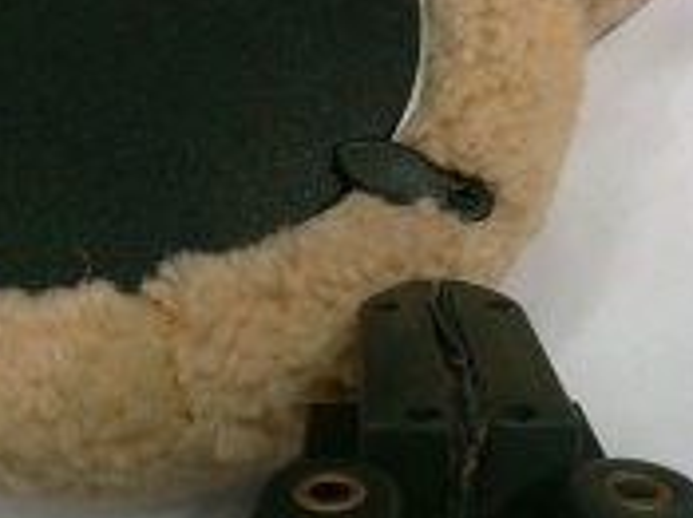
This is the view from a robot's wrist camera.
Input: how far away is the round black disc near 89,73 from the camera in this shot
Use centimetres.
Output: around 11.9 centimetres
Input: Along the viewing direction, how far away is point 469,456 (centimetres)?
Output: around 7.6 centimetres
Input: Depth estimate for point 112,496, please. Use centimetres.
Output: around 10.2 centimetres
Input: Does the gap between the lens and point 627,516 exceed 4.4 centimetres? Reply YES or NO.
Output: YES
